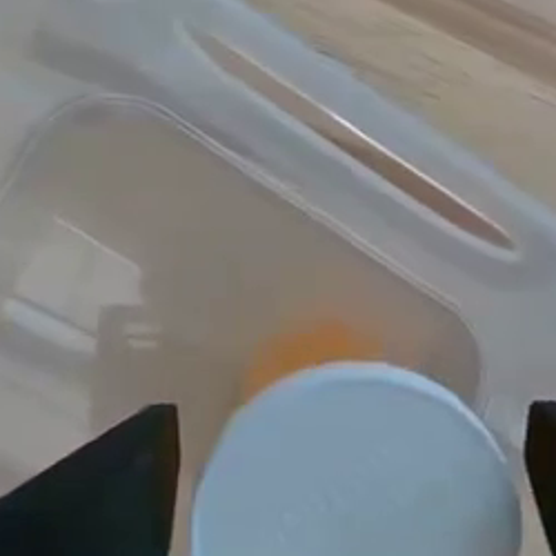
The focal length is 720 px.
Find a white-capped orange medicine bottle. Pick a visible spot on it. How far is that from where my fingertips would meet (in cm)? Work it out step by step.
Where the fingertips would meet: pixel (367, 427), depth: about 10.9 cm
White-capped orange medicine bottle: pixel (345, 519), depth: about 9.8 cm
Ahead = object depth - fingertip depth = 9.8 - 10.9 = -1.1 cm
Right of the fingertips: about -0.4 cm
Down from the fingertips: about 1.1 cm
Straight-line distance = sqrt(ahead^2 + right^2 + down^2) = sqrt((-1.1)^2 + (-0.4)^2 + 1.1^2) = 1.6 cm
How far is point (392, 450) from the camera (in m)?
0.10
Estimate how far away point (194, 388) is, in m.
0.17
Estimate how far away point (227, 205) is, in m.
0.17
